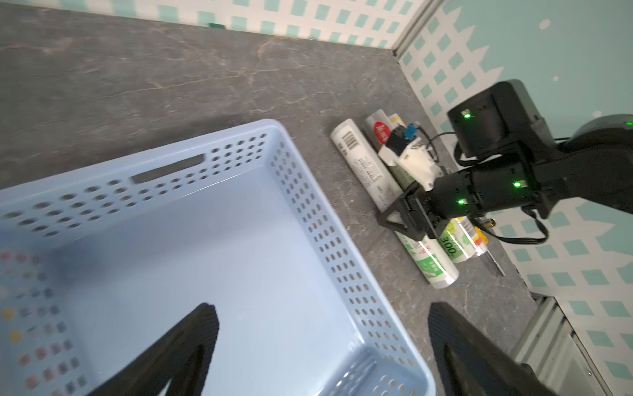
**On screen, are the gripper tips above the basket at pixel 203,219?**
no

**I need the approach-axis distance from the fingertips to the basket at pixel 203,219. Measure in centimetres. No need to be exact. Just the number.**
16

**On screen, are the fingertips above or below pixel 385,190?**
below

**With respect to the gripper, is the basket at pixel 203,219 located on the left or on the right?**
left

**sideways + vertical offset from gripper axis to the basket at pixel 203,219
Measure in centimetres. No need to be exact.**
left: 14, down: 6

